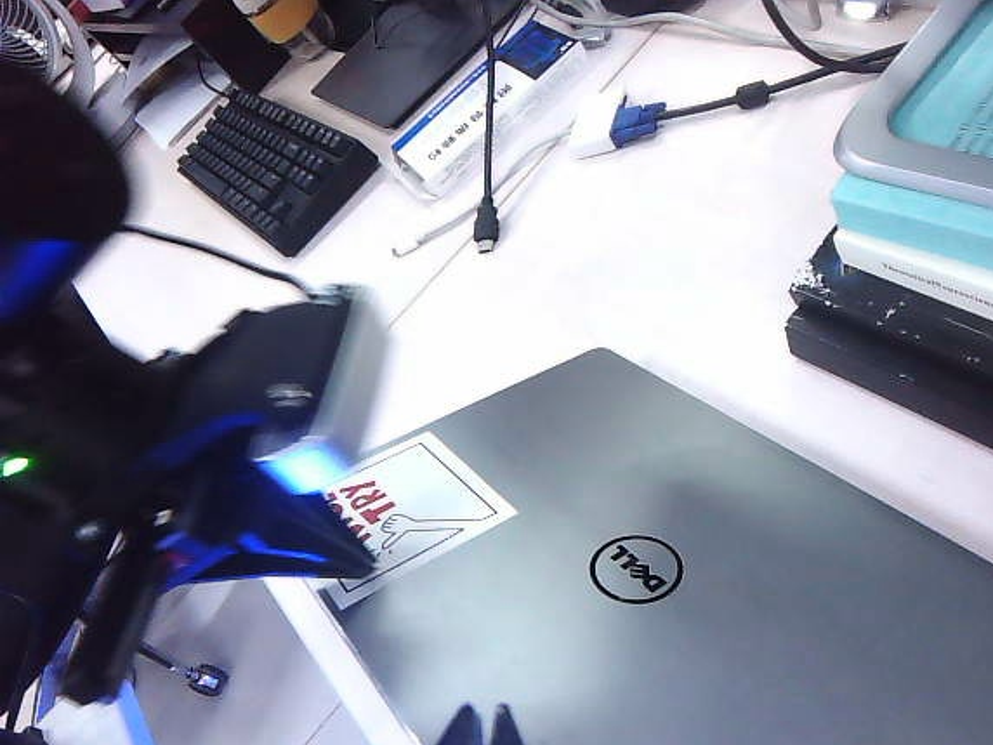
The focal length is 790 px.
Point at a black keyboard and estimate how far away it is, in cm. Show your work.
Location: (271, 164)
Endpoints: (235, 216), (311, 119)
Size in the image = sqrt((311 - 235)^2 + (216 - 119)^2) = 123 px
Real size ≈ 13.1 cm
Depth = focal length * real size / size in the image = 790 * 13.1 / 123 = 84.1 cm
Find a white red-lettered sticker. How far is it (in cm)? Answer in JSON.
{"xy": [429, 483], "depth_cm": 40.5}
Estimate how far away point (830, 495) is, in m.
0.376
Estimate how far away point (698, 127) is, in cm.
59.6
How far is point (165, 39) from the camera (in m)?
1.154
